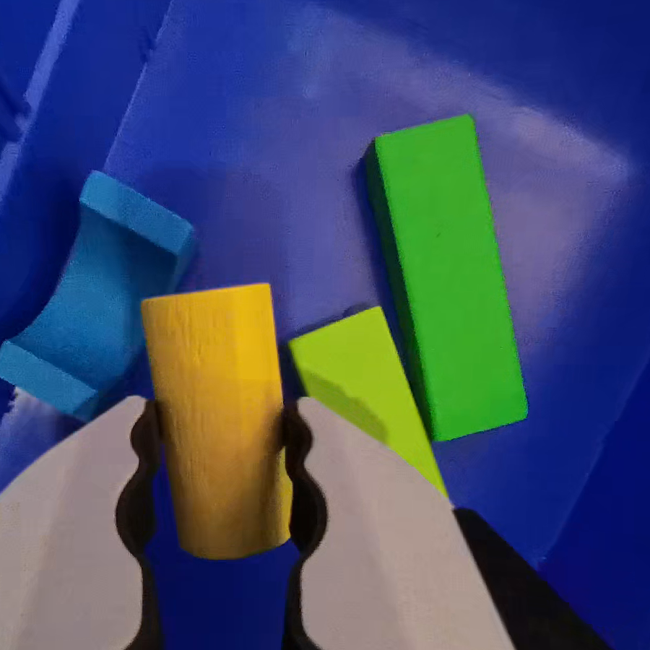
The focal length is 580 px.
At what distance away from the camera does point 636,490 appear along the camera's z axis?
184mm

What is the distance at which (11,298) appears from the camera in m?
0.15

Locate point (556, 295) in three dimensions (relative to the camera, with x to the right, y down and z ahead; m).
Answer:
(0.071, -0.005, 0.207)

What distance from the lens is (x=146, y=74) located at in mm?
188

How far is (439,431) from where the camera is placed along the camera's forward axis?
0.18 meters

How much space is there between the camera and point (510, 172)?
20.7 cm

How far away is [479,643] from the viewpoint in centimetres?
7.0

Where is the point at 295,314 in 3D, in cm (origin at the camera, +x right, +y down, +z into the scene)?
(-1.1, -0.1, 19.1)

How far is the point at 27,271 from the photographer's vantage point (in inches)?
6.12

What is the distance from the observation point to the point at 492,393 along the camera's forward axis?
0.606 ft

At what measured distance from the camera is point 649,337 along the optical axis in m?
0.21
